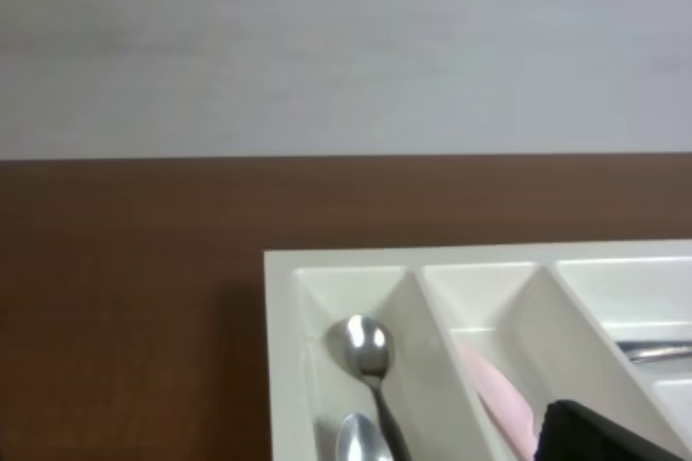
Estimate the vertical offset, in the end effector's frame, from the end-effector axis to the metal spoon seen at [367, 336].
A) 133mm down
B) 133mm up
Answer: A
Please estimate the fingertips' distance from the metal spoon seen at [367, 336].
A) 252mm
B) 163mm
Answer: A
